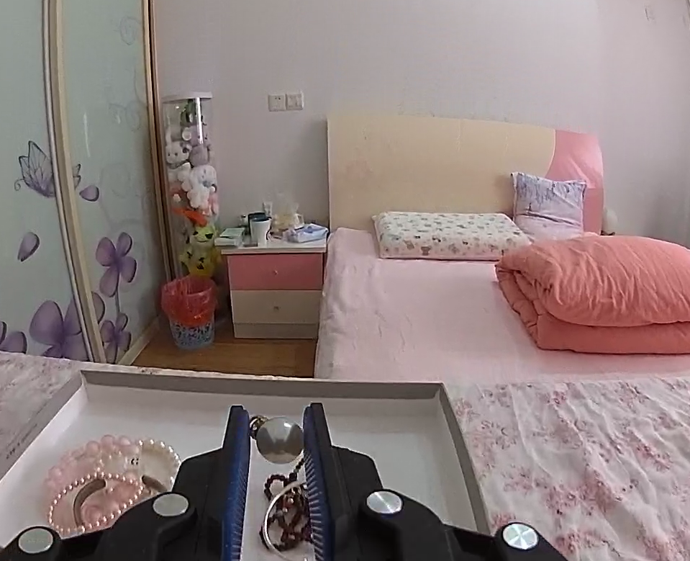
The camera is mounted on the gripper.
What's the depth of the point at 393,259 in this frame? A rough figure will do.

1.7 metres

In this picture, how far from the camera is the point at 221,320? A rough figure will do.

2.2 metres

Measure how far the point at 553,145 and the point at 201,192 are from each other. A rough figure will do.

1.8 metres

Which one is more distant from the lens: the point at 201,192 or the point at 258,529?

the point at 201,192

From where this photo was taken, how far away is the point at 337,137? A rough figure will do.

2.1 metres

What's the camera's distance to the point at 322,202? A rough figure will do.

2.2 metres

